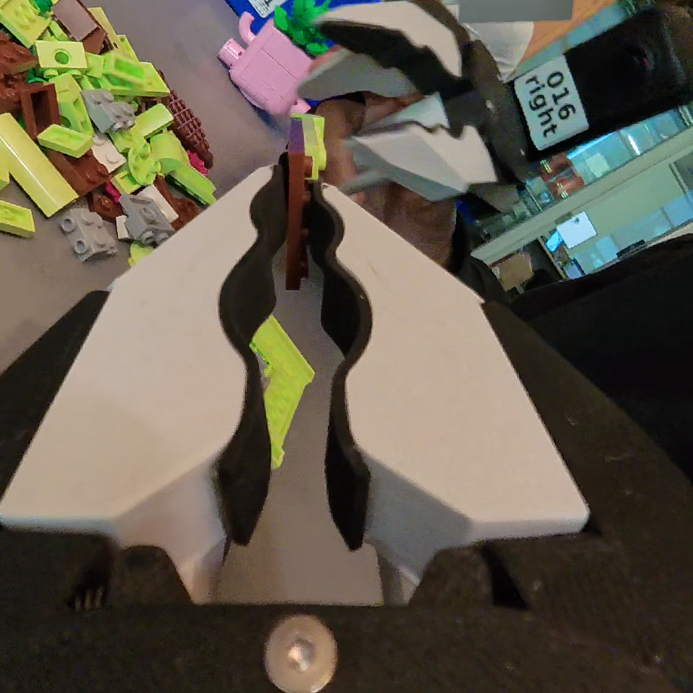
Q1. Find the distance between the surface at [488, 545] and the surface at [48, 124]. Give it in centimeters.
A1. 18.6

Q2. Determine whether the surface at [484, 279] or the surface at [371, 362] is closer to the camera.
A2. surface at [371, 362]

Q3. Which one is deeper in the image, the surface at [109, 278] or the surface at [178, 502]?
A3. surface at [109, 278]

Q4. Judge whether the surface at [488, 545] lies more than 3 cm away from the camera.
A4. Yes

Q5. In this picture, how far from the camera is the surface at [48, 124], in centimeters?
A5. 18.4

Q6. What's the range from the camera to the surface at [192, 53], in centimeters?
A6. 34.8

